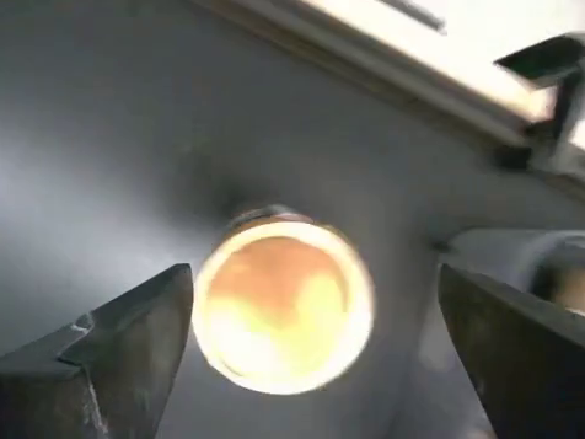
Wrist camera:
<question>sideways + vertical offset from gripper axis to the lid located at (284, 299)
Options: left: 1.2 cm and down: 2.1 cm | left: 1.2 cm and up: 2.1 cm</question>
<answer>left: 1.2 cm and down: 2.1 cm</answer>
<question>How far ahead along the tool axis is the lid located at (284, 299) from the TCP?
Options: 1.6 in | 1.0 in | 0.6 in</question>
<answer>1.0 in</answer>
